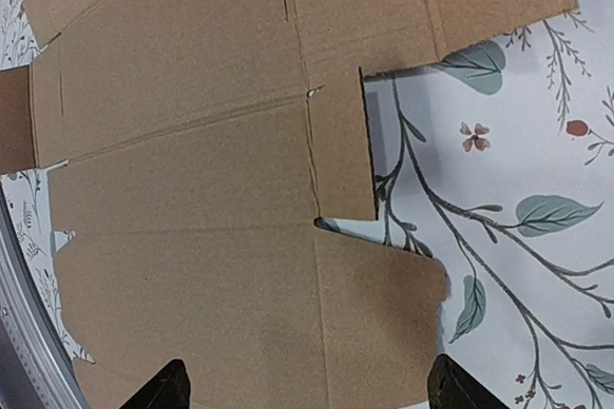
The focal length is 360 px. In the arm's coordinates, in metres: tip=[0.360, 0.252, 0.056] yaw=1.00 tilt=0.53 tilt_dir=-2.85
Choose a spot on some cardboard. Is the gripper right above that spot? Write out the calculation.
Cardboard: pixel (193, 82)
Where the gripper would land: (356, 315)
Error right in the picture ≈ -0.076 m
Error up in the picture ≈ 0.100 m
Picture right, in the arm's axes = (cos(yaw), sin(yaw)) = (cos(1.00), sin(1.00)) = (0.540, 0.841)
Picture up, in the arm's axes = (-sin(yaw), cos(yaw)) = (-0.841, 0.540)
Move = error right × picture right + error up × picture up = -0.076 × (0.540, 0.841) + 0.100 × (-0.841, 0.540) = (-0.125, -0.010) m
Goal = tip + move = (0.360, 0.252) + (-0.125, -0.010) = (0.235, 0.242) m
Length of the move = √((-0.125)² + (-0.010)²) = 0.125 m
Lined up (within 0.02 m)? 0.125 ≥ 0.02, so no
